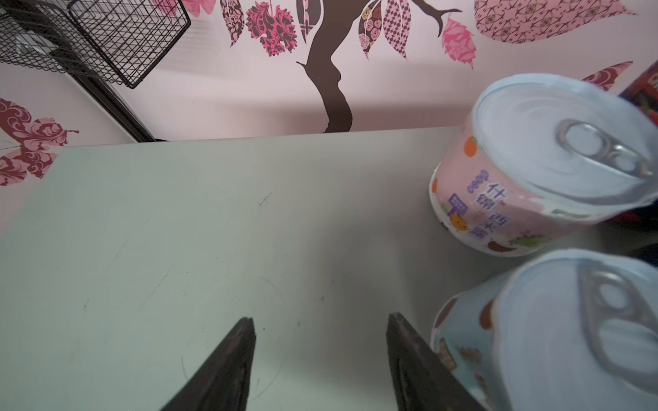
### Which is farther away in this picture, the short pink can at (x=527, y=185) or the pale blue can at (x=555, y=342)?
My answer is the short pink can.

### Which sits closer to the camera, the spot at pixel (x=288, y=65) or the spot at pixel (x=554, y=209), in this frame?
The spot at pixel (x=554, y=209) is in front.

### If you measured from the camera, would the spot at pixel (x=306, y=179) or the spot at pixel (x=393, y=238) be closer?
Closer: the spot at pixel (x=393, y=238)

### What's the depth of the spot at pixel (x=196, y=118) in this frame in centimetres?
That's 60.2 cm.

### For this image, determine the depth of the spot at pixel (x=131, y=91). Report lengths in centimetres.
Depth: 58.1 cm.

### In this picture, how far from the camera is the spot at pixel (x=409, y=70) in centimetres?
37.8 cm, roughly.

